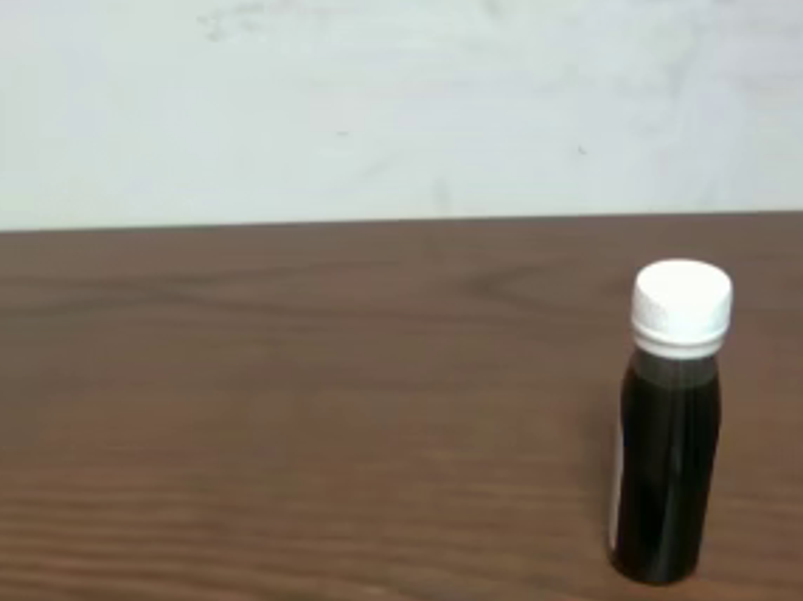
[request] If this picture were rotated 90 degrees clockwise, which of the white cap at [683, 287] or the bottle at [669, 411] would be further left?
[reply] The bottle
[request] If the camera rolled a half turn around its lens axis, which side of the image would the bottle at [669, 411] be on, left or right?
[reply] Left
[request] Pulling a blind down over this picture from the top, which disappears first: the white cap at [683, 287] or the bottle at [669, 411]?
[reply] The white cap
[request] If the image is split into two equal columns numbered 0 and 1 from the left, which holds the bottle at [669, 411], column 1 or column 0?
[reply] Column 1
